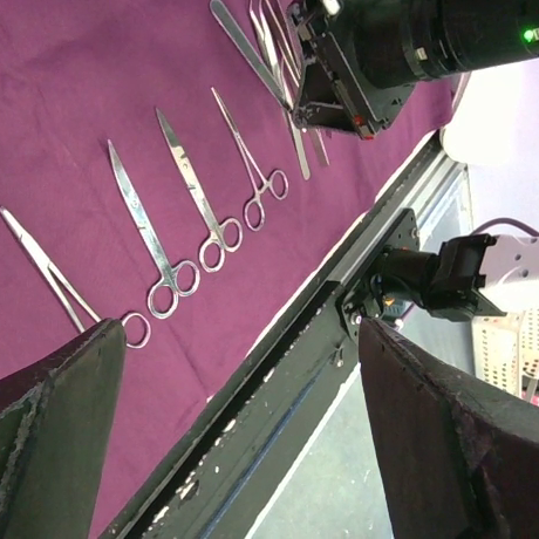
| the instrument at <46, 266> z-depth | 12.0 inches |
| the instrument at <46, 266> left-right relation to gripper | left |
